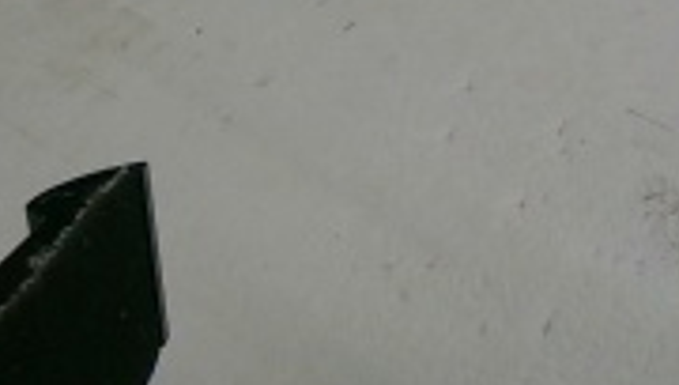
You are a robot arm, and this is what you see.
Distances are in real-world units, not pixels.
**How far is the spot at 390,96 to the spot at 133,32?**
Roughly 3.3 inches.

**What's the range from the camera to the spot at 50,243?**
It's about 3.1 inches away.

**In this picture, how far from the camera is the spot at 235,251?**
7.6 inches or so.

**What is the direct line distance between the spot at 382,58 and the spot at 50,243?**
Just about 6.5 inches.

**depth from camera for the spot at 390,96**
Maybe 8.7 inches.

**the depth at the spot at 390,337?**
About 6.8 inches.

